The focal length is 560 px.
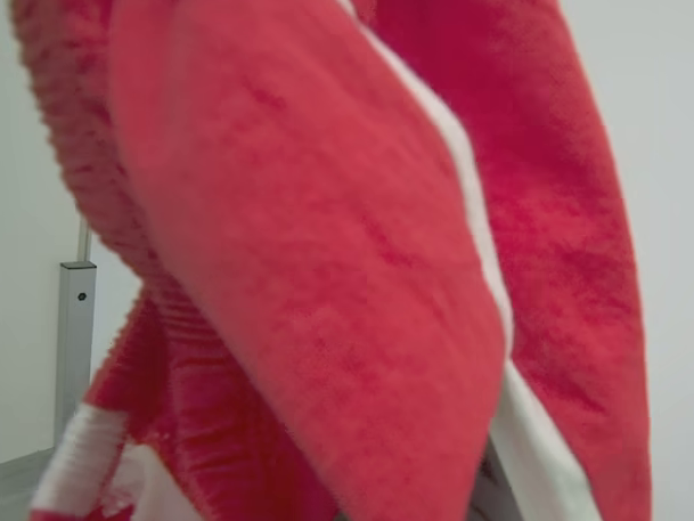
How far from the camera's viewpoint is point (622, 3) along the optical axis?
1.821 feet

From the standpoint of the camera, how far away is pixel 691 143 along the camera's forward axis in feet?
1.68

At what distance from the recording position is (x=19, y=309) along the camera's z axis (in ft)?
2.61

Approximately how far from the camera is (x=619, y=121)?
556 millimetres

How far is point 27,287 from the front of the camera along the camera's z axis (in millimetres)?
795

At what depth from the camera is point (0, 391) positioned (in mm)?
792

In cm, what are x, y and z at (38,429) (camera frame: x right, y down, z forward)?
(-44.2, 24.4, 83.9)

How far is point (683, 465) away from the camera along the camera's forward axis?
0.51 meters

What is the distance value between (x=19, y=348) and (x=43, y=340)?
0.03 m

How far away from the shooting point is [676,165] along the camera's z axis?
1.708 feet

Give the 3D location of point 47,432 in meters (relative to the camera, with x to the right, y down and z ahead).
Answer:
(-0.432, 0.251, 0.843)

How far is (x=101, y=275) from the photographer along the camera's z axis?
0.85 metres

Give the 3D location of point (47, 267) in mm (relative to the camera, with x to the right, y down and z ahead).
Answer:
(-393, 14, 811)
